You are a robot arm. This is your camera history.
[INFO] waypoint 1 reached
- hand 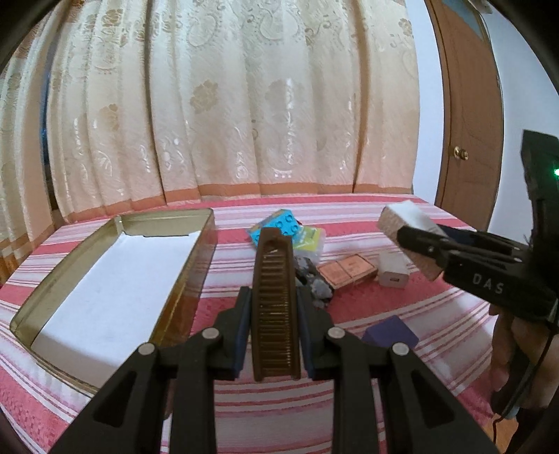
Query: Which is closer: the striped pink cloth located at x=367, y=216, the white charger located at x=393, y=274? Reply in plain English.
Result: That would be the white charger.
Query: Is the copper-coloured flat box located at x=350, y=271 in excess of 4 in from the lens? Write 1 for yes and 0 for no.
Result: 1
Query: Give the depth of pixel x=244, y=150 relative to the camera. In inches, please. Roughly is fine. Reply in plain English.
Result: Maybe 18 in.
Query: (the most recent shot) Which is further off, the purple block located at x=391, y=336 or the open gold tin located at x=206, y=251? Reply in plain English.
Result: The open gold tin is the farther one.
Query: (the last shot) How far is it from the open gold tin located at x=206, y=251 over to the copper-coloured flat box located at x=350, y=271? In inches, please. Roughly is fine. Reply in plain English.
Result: Best guess: 7 in.
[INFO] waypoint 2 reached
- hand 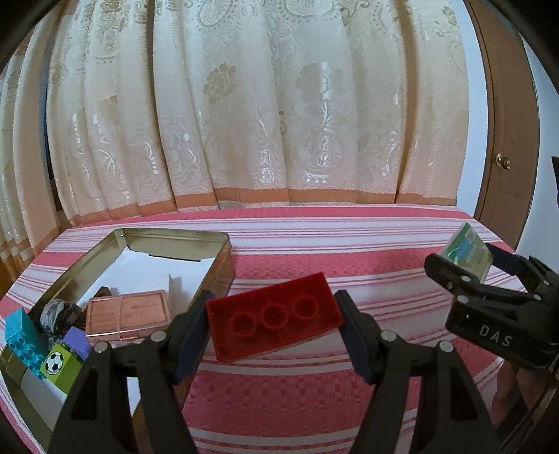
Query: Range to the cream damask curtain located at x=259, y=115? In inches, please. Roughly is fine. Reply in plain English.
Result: Close to 13 in.
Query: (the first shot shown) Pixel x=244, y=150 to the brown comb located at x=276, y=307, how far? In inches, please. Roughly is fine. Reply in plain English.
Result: It comes to 17 in.
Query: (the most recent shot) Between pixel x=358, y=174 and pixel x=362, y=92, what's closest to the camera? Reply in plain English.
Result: Pixel x=362, y=92 is closest.
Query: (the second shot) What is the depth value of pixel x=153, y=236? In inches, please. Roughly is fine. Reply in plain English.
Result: It's about 10 in away.
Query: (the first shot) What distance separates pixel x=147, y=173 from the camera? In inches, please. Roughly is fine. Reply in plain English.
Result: It's about 17 in away.
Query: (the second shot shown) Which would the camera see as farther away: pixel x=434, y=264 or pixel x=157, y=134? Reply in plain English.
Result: Pixel x=157, y=134 is further away.
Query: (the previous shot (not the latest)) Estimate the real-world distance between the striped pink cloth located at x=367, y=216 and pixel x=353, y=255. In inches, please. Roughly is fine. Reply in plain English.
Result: The distance is about 8 in.
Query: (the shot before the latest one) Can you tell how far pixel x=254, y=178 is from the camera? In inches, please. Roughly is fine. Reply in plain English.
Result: It's 20 in away.
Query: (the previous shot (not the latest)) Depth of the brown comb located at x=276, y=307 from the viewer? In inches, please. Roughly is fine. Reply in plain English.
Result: Somewhere near 4 in.
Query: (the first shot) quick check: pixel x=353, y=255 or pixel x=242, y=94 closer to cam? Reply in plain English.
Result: Pixel x=353, y=255 is nearer.
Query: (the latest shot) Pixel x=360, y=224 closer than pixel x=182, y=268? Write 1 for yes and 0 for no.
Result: 0
